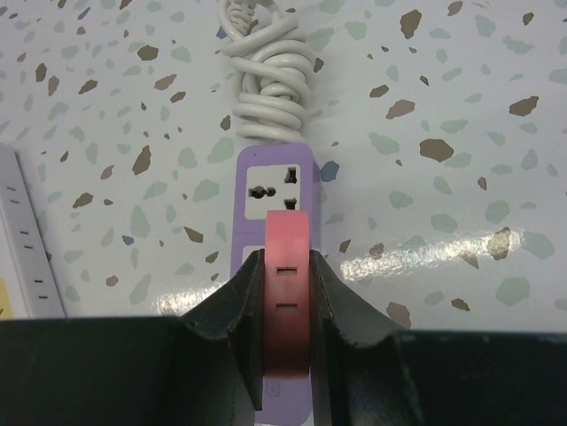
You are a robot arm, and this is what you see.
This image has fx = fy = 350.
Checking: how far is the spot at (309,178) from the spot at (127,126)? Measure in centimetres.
17.6
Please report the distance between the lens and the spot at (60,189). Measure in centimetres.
28.6
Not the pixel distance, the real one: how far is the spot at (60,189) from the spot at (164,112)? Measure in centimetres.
10.8
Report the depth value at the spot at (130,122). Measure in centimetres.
28.7
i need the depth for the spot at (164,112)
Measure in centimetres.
28.2
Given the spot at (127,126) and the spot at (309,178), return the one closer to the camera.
spot at (309,178)
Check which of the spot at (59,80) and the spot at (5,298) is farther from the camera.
spot at (59,80)
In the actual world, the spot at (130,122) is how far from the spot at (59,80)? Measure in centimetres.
9.7
